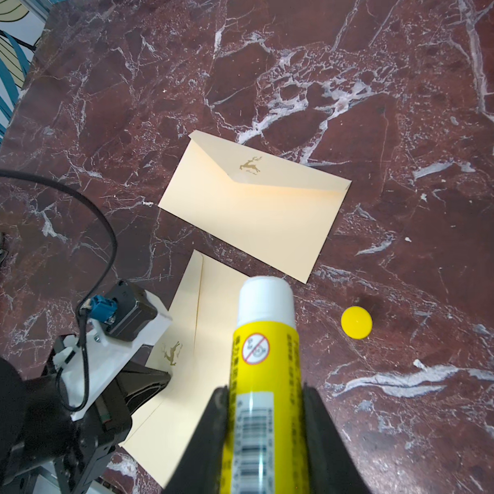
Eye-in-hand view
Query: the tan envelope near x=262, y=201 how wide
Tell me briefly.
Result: The tan envelope near x=262, y=201 measures 10.7 cm across.
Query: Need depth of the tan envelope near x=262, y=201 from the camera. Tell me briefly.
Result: The camera is separated from the tan envelope near x=262, y=201 by 31.9 cm.
